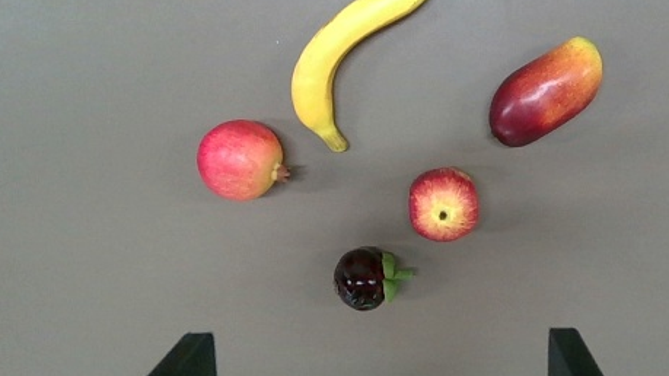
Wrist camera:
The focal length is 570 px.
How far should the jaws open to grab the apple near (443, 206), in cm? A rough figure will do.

About 7 cm.

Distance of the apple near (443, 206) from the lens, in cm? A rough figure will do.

About 52 cm.

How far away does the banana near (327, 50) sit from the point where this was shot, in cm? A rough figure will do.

About 52 cm.

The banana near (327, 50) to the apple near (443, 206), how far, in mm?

About 179 mm.

